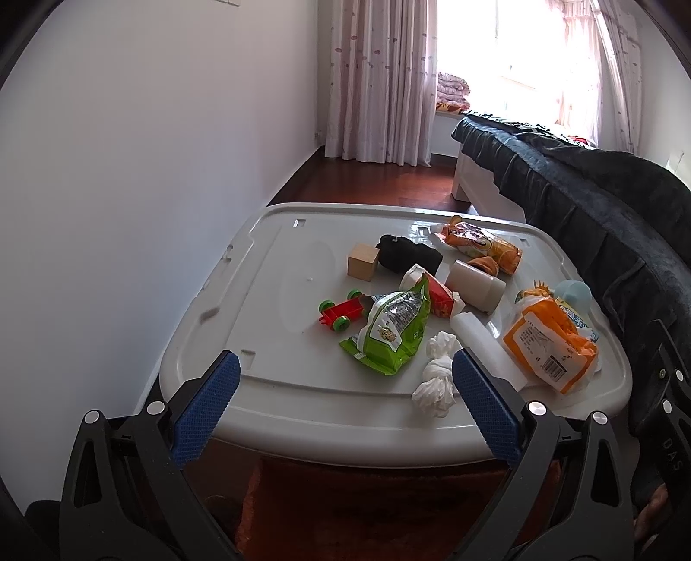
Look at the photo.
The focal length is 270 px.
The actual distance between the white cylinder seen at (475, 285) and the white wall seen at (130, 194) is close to 25.0 inches.
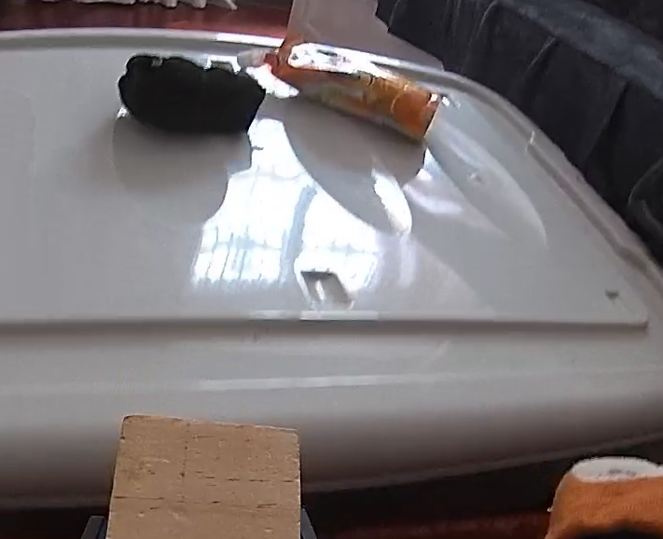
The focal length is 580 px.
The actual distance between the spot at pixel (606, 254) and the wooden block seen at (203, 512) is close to 16.3 inches.
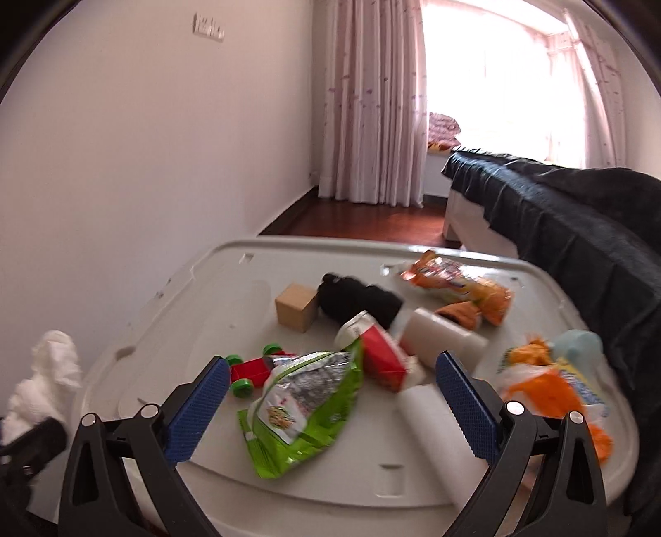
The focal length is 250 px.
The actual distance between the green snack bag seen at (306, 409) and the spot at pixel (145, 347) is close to 8.3 inches.
